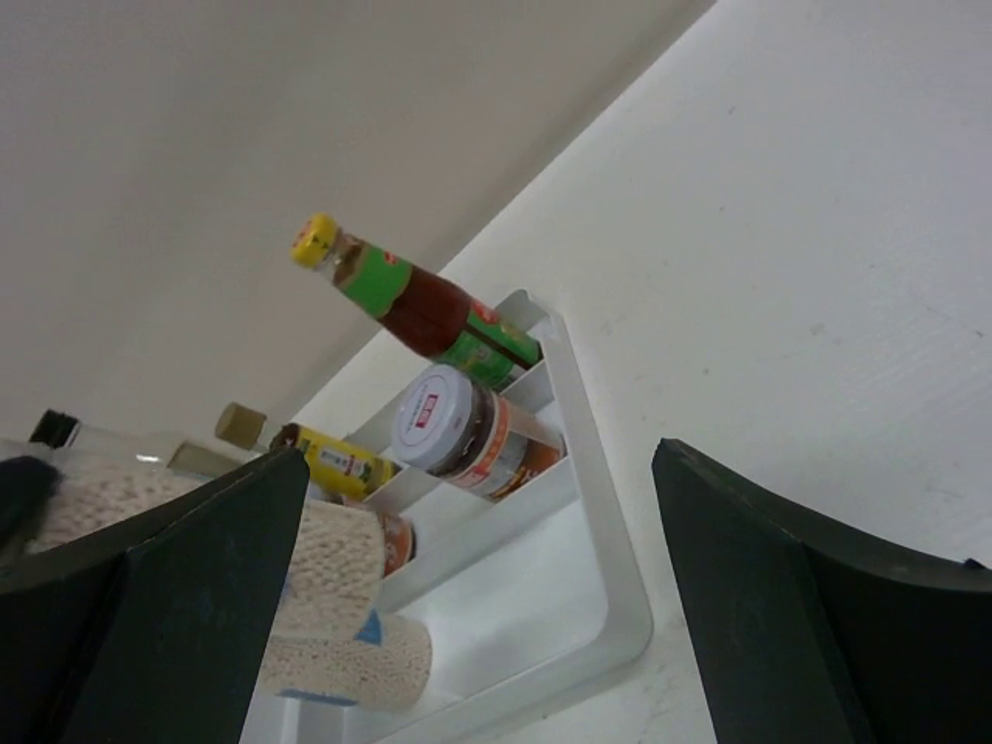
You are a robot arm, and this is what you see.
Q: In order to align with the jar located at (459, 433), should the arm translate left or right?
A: left
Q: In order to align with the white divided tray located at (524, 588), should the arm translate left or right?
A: right
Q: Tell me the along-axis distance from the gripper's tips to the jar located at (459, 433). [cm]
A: 11.0
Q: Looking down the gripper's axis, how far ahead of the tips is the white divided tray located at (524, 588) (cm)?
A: 5.7
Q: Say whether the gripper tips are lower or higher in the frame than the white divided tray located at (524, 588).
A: higher
